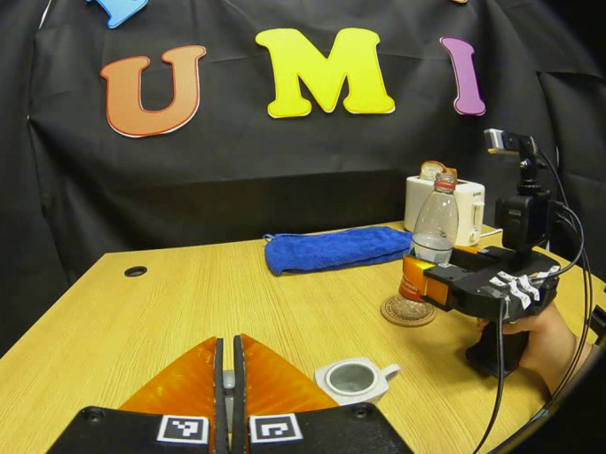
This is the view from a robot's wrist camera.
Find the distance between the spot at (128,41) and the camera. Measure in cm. 53cm, roughly.
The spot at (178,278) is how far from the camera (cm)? It's about 52cm away.
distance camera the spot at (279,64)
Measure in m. That's 0.62m.
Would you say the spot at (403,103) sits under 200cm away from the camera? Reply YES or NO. YES
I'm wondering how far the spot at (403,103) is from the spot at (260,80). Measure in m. roughly 0.39m
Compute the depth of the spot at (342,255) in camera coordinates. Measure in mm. It's 570mm away.
